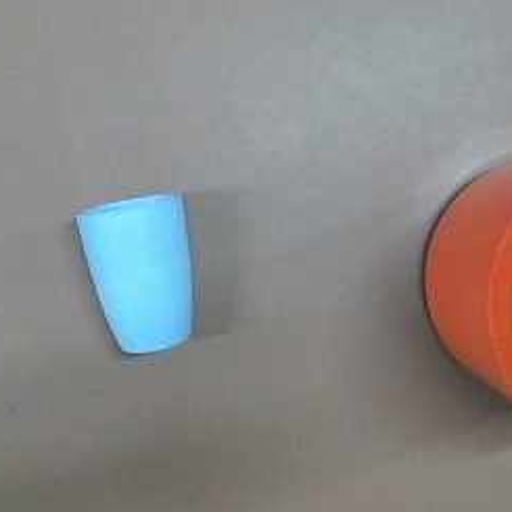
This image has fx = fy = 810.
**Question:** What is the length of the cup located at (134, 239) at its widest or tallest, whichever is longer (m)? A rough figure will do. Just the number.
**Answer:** 0.11

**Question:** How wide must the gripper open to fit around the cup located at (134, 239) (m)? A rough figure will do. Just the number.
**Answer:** 0.07

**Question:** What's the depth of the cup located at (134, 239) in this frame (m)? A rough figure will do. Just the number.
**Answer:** 0.56

